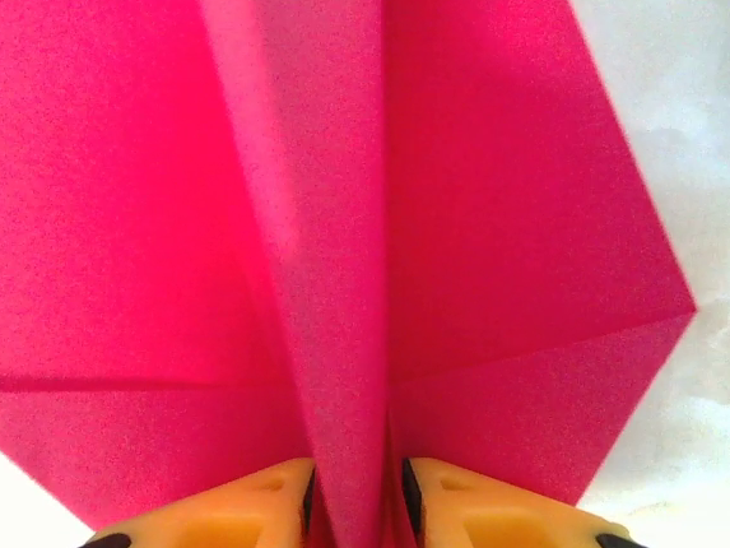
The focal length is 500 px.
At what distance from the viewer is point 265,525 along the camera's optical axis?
0.065 metres

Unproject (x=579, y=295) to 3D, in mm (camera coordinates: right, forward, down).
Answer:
(40, 93, 4)

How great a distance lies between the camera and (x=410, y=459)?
86 millimetres

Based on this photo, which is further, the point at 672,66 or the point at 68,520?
the point at 68,520

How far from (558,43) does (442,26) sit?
2.0 centimetres

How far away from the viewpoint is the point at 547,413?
3.77 inches

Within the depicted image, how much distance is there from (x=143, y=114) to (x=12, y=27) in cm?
2.9

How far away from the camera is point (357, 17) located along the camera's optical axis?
85mm

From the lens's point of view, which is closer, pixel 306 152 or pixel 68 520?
pixel 306 152

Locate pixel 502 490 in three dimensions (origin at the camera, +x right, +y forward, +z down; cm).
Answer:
(2.1, 7.4, 3.2)

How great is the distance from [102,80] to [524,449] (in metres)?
0.106

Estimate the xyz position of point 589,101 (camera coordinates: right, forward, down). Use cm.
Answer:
(3.9, 8.9, -3.0)

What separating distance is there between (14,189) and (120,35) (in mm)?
36

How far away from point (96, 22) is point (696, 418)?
0.443 feet

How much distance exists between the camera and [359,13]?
0.085 metres

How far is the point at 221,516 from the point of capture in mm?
69

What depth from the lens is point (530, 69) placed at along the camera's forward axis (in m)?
0.089

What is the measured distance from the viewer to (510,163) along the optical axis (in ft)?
0.297

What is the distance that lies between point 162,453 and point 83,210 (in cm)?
5.1

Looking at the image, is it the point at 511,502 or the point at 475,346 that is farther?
the point at 475,346

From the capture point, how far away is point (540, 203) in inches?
3.59
